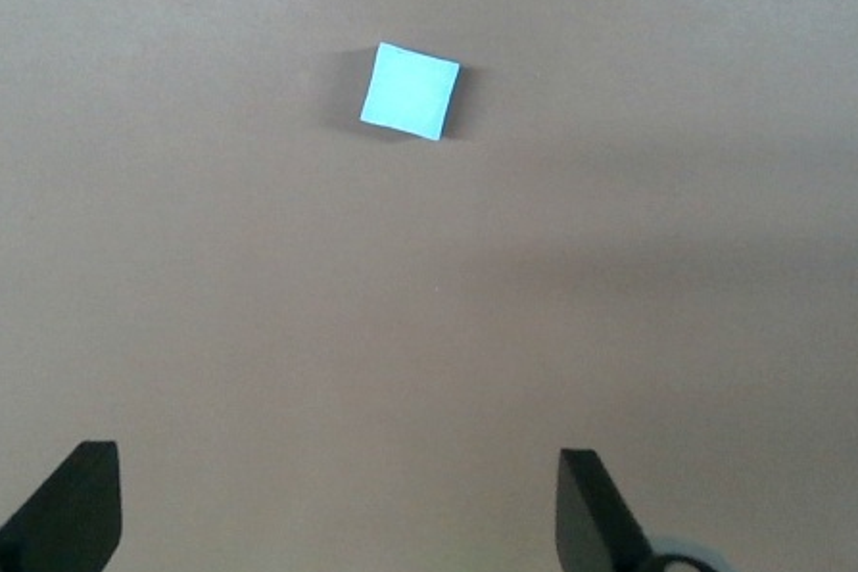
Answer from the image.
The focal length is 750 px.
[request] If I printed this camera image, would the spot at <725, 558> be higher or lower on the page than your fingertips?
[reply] lower
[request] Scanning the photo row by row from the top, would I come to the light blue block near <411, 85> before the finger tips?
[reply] yes
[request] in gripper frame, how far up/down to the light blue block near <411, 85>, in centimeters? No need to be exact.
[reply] up by 12 centimeters
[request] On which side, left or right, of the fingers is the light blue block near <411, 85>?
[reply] right
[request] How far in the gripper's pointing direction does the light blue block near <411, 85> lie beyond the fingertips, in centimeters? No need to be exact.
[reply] 40 centimeters
